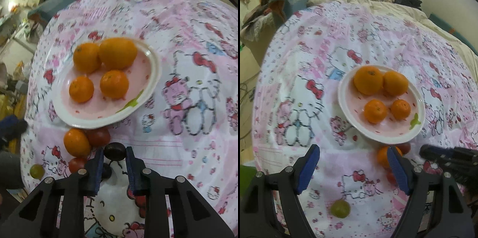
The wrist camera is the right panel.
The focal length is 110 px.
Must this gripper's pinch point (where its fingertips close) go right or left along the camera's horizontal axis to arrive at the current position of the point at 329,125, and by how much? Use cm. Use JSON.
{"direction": "left", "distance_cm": 4.4}

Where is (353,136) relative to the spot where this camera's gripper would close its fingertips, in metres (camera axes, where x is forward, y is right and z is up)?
(0.070, -0.002, 0.001)

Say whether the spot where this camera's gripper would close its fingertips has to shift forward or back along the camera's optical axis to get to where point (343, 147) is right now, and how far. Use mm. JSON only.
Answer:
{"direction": "forward", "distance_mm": 56}

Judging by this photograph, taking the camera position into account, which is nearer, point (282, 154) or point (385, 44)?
point (282, 154)

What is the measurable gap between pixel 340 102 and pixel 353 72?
0.087 metres

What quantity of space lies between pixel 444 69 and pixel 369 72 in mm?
389

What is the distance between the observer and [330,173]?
16.0 centimetres

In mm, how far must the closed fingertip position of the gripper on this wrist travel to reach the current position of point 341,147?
60

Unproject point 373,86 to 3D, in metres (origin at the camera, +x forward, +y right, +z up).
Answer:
(0.213, 0.029, 0.064)

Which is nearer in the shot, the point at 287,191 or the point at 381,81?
the point at 287,191

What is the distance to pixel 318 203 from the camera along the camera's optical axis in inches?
5.21

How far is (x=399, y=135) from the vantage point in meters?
0.203

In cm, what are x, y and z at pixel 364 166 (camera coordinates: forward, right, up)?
(18.3, 1.0, -8.2)

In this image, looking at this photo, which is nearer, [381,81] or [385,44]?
[381,81]

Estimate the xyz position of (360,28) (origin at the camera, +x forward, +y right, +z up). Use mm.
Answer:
(330, 13, 343)

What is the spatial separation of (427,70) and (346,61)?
0.922ft

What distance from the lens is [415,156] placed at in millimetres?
209

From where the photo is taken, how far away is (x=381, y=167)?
0.189 meters

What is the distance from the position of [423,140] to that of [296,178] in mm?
243

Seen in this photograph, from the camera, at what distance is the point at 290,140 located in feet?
0.518

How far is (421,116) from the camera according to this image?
22.5 centimetres

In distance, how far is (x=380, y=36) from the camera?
1.115ft

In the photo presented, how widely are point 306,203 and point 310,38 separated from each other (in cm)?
41.0

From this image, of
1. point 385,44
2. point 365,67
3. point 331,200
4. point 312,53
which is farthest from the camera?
point 385,44

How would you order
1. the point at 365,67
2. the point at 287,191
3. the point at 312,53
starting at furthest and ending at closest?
the point at 312,53
the point at 365,67
the point at 287,191

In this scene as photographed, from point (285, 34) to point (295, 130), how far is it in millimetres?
311

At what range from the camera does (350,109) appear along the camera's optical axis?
0.212 meters
